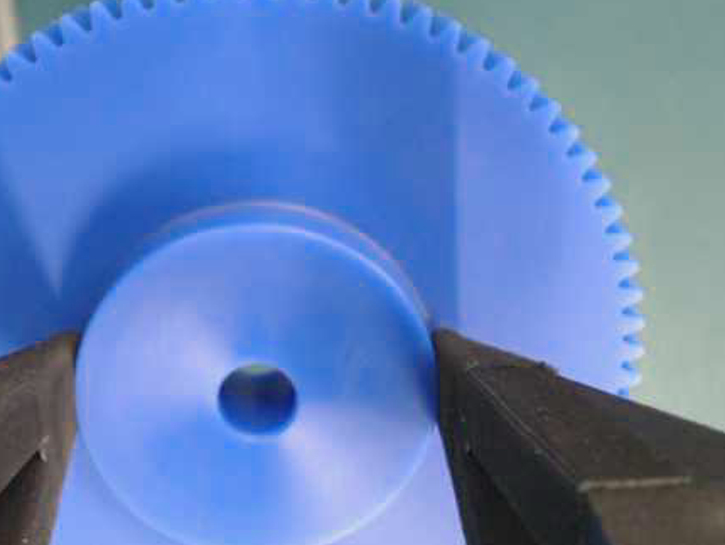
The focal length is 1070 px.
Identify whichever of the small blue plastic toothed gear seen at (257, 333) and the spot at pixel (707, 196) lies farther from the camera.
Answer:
the spot at pixel (707, 196)
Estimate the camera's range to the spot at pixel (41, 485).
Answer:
5.5 inches
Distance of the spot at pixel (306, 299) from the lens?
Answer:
6.2 inches
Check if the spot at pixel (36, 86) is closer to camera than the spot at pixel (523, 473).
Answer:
no
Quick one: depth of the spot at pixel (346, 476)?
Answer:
6.5 inches
